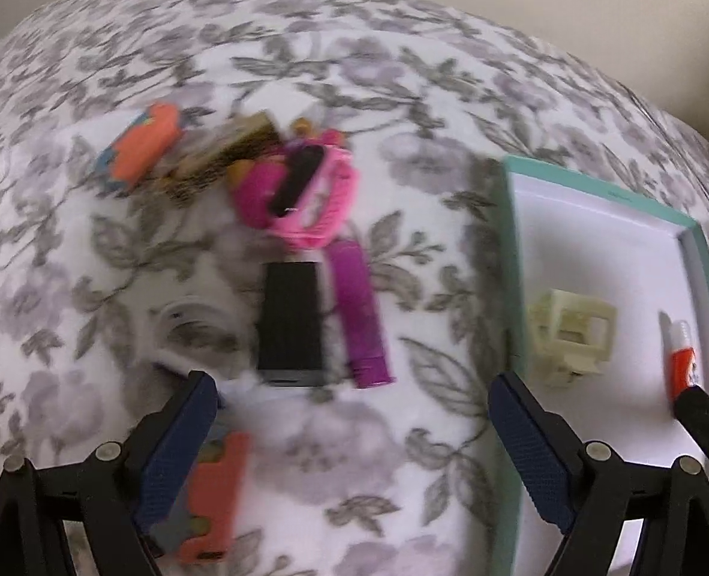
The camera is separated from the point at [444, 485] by 6.6 in.
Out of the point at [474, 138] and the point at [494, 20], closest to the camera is the point at [474, 138].
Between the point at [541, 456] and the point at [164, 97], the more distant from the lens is the point at [164, 97].
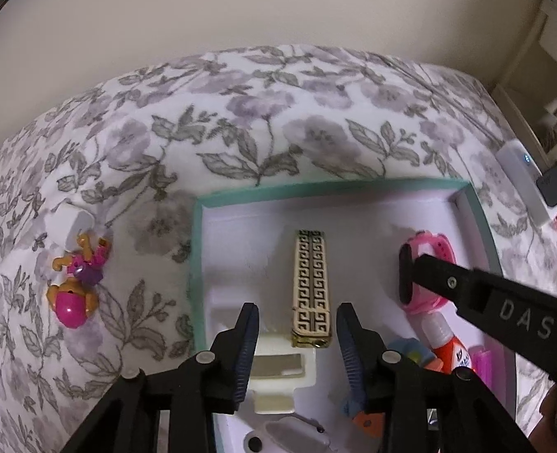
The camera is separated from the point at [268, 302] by 6.7 in.
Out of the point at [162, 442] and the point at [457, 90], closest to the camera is the point at [162, 442].
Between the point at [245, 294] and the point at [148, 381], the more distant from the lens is the point at [245, 294].
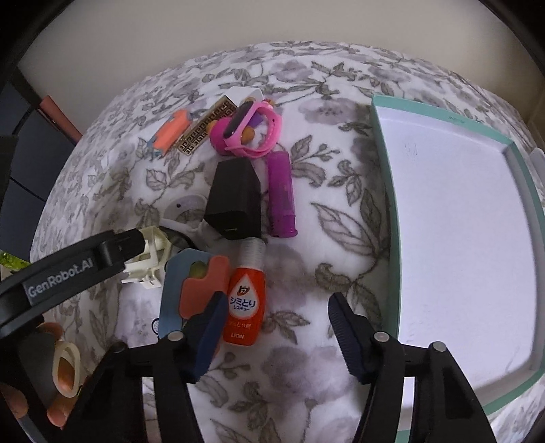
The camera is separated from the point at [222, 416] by 4.6 in.
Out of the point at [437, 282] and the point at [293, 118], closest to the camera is the point at [437, 282].
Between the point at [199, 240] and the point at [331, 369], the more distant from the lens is the point at [199, 240].
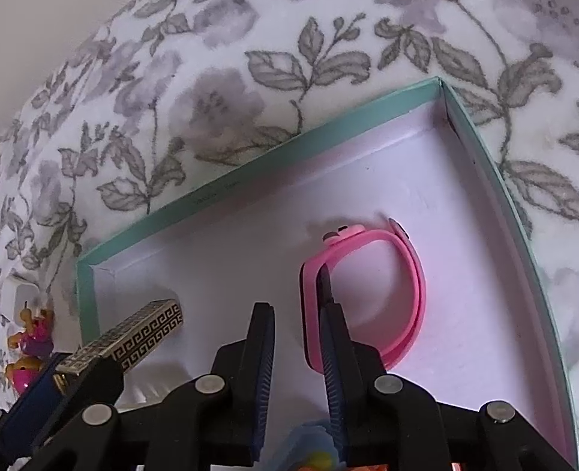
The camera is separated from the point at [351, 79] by 7.0 in.
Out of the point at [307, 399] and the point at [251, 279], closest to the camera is the point at [307, 399].
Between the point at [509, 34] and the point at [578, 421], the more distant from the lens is the point at [509, 34].
